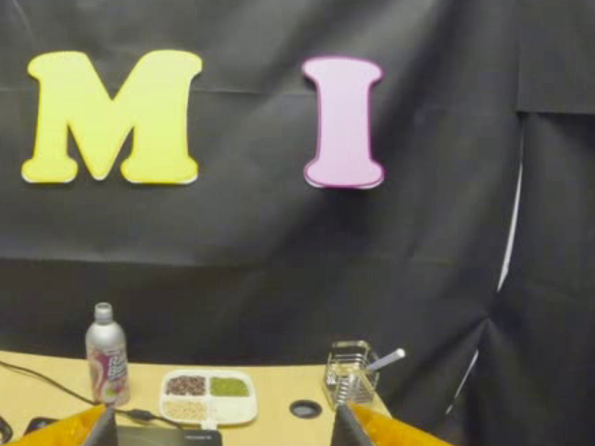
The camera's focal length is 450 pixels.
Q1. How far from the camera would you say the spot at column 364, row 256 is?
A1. Somewhere near 90.9 centimetres.

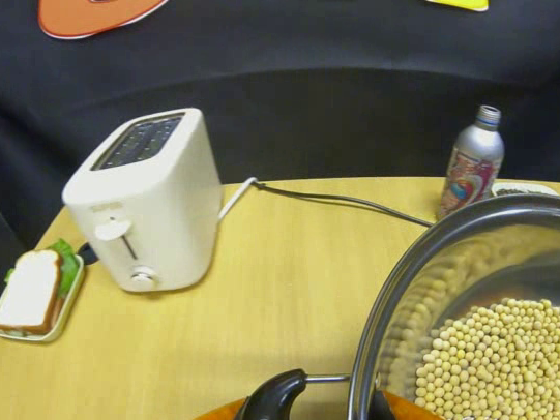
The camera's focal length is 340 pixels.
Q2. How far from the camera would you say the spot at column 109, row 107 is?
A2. Somewhere near 48.9 centimetres.

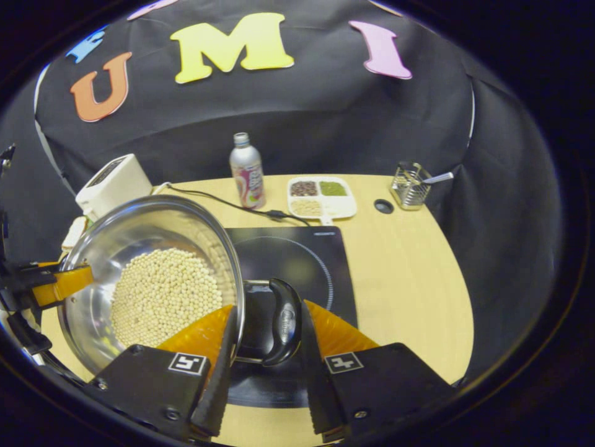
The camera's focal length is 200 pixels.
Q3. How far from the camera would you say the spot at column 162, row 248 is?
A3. Somewhere near 21.7 centimetres.

